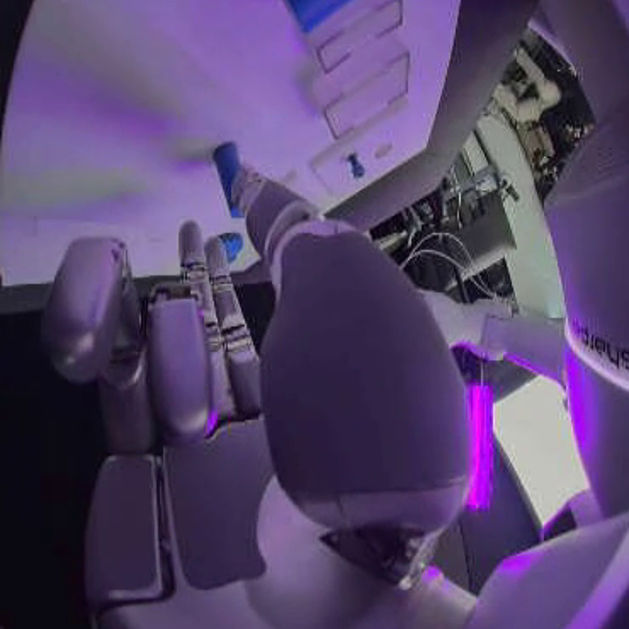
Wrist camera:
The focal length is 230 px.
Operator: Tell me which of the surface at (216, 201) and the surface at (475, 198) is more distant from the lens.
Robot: the surface at (475, 198)
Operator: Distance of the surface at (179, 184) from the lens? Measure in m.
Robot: 0.140 m
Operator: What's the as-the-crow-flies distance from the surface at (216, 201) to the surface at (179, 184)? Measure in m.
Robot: 0.048 m
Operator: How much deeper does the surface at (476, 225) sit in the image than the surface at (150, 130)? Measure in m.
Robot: 1.202 m
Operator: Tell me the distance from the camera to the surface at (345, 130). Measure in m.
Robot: 0.153 m
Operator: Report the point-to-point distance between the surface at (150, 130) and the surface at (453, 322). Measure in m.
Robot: 0.561 m
